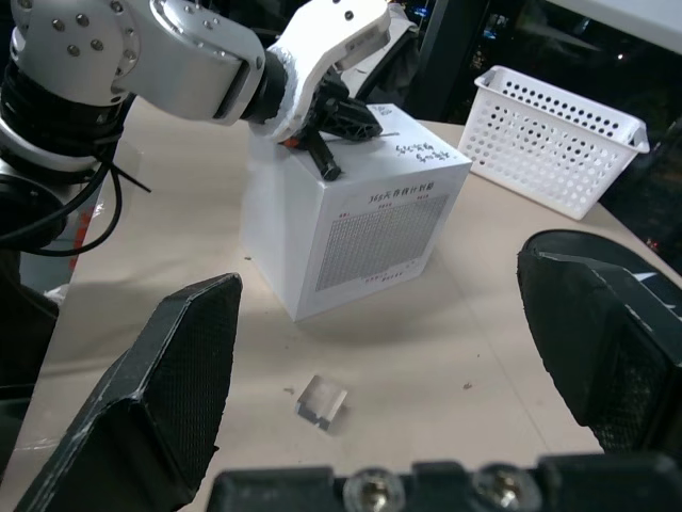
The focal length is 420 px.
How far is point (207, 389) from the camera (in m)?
0.079
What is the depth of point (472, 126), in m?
0.676
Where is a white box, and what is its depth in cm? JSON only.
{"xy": [327, 242], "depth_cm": 34.6}
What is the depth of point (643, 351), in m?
0.060
